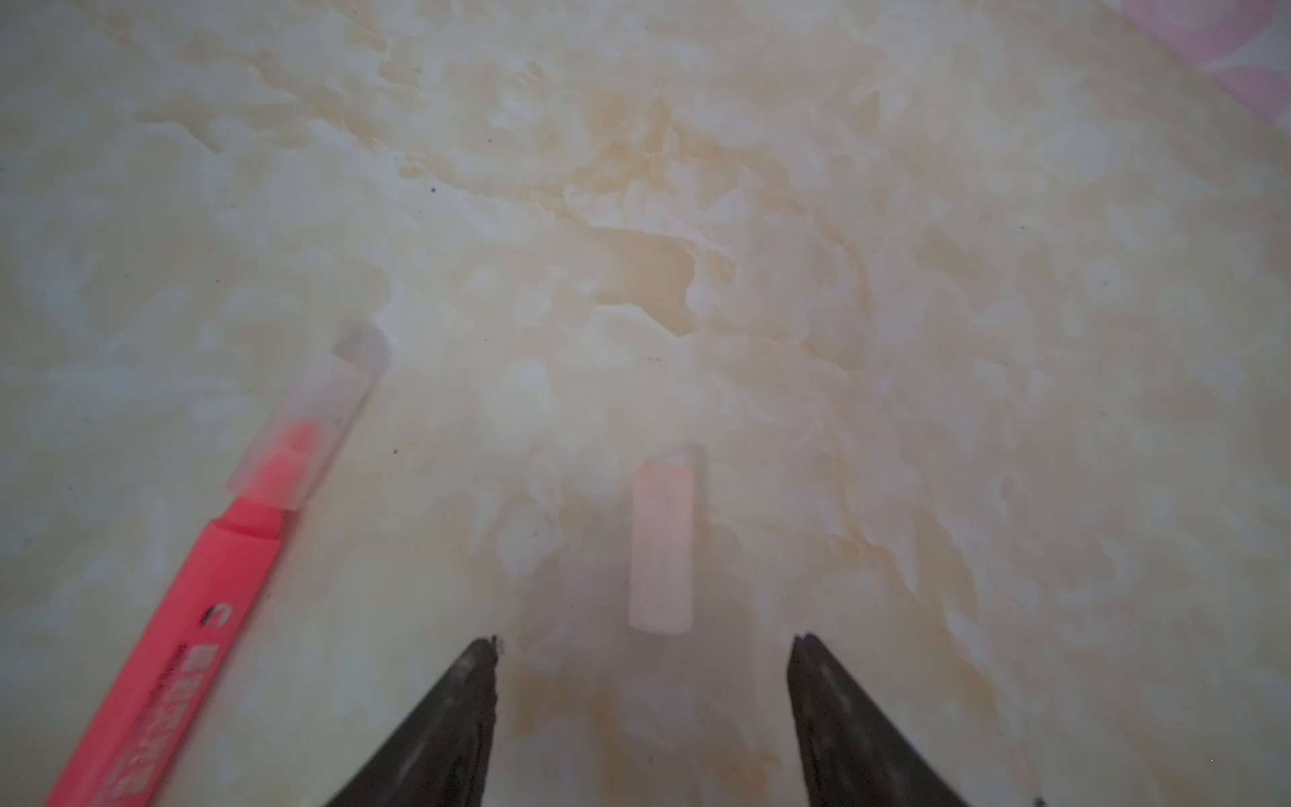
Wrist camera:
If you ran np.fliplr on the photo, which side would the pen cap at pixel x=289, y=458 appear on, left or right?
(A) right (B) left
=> (A)
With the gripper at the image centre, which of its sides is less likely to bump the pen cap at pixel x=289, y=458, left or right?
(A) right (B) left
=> (A)
